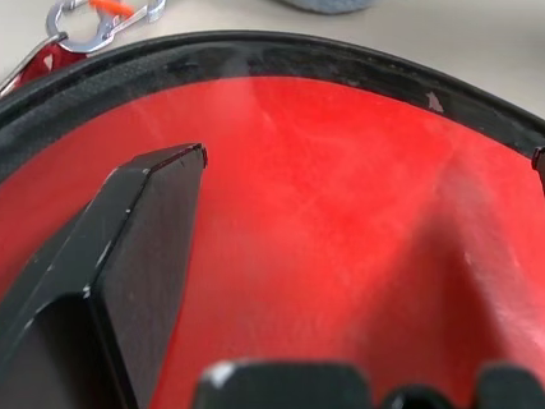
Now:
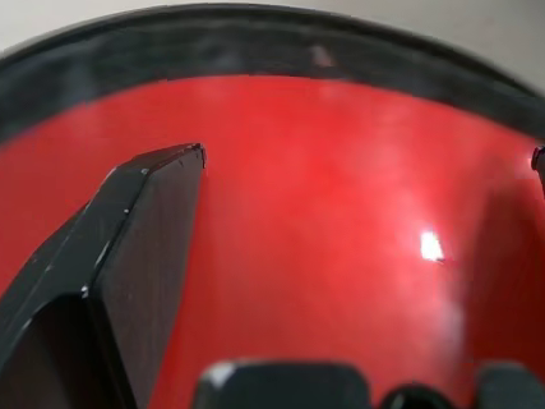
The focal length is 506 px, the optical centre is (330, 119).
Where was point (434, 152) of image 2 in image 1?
[512, 211]
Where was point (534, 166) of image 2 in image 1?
on the gripper
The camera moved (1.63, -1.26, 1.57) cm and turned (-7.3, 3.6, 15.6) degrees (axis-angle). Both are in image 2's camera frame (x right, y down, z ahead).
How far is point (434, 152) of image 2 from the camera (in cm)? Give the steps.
In image 1: (512, 211)
Lens distortion: small
Without the rotation = (512, 211) rotated by (7.3, -3.6, -15.6) degrees = (485, 99)
Parallax in y = 99 - 152 = -53 px
Pixels from centre = 99 - 119 = -20 px
Depth = (focal length × move down - pixels from centre × move ahead) / parallax = (506 × (-1.26) - (-20) × 1.57) / (-53) = (-637.56 - (-31.4)) / (-53) = -606.16 / (-53) = 11.4 cm
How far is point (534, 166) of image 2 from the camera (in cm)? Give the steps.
In image 1: it moves with the camera, so can't triangulate
Estimated depth ≈ 10.9 cm
